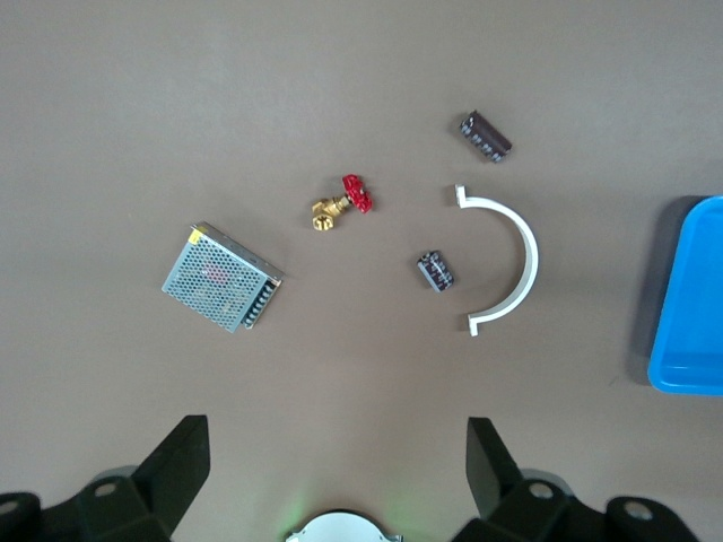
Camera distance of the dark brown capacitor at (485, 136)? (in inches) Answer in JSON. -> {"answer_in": 20.0}
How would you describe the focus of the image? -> Generally sharp and clear.
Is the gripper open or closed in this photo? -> It is open.
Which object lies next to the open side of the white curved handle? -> A small dark cylindrical capacitor lies next to the open side of the white curved handle.
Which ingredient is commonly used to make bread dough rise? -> Yeast.
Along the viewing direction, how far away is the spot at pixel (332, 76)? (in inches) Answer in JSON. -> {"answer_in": 20.5}
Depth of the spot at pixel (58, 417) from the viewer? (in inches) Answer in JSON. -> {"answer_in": 26.9}
